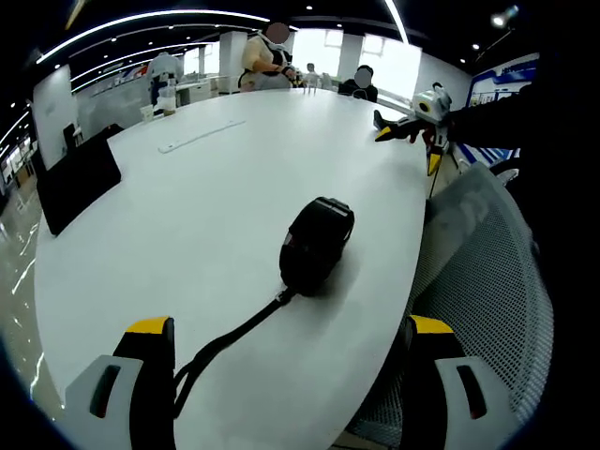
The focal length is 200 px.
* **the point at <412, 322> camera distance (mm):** 90
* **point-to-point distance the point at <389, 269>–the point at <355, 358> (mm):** 126
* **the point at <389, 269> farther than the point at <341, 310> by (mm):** 43
